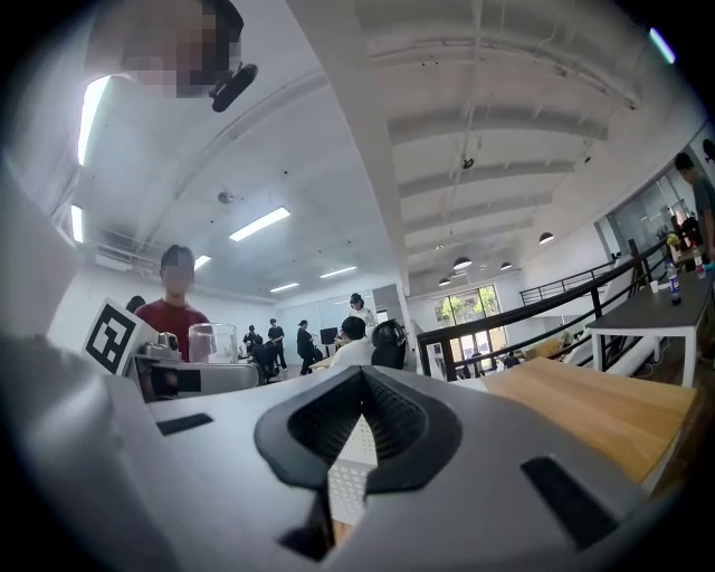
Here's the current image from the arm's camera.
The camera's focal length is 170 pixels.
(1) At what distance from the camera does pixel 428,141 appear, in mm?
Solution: 2185 mm, roughly.
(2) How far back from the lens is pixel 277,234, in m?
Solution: Estimated at 3.872 m.
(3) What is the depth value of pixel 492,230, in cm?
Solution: It's roughly 487.3 cm from the lens.
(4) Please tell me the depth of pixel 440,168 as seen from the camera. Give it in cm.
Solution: Approximately 277.5 cm.
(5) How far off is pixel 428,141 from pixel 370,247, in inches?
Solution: They're about 140.1 in apart.
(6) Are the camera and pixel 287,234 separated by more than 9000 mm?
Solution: No
